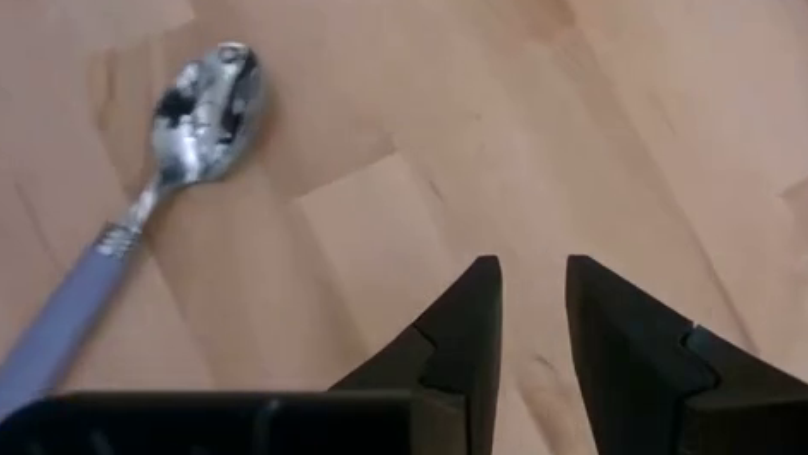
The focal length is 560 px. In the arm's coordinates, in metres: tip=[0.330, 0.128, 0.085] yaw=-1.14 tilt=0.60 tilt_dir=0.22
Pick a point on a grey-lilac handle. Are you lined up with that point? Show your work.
Grey-lilac handle: at (30, 373)
Going straight down, the gripper lands at: (479, 291)
Gap right in the picture ≈ -0.144 m
Gap up in the picture ≈ -0.028 m
Picture right, in the arm's axes = (cos(yaw), sin(yaw)) = (cos(-1.14), sin(-1.14)) = (0.418, -0.909)
Picture up, in the arm's axes = (-sin(yaw), cos(yaw)) = (0.909, 0.418)
Move = gap right * picture right + gap up * picture up = -0.144 * (0.418, -0.909) + (-0.028) * (0.909, 0.418) = (-0.086, 0.119) m
New position = tip + move = (0.330, 0.128) + (-0.086, 0.119) = (0.244, 0.247) m
Distance to move = sqrt((-0.086)^2 + 0.119^2) = 0.147 m
Lined up (within 0.02 m)? 0.147 >= 0.02, so no
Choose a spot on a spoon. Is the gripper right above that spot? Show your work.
Spoon: at (208, 110)
Going straight down, the gripper lands at: (479, 291)
Gap right in the picture ≈ -0.096 m
Gap up in the picture ≈ 0.059 m
Picture right, in the arm's axes = (cos(yaw), sin(yaw)) = (cos(-1.14), sin(-1.14)) = (0.418, -0.909)
Picture up, in the arm's axes = (-sin(yaw), cos(yaw)) = (0.909, 0.418)
Move = gap right * picture right + gap up * picture up = -0.096 * (0.418, -0.909) + 0.059 * (0.909, 0.418) = (0.014, 0.112) m
New position = tip + move = (0.330, 0.128) + (0.014, 0.112) = (0.344, 0.240) m
Distance to move = sqrt(0.014^2 + 0.112^2) = 0.113 m
Lined up (within 0.02 m)? 0.113 >= 0.02, so no
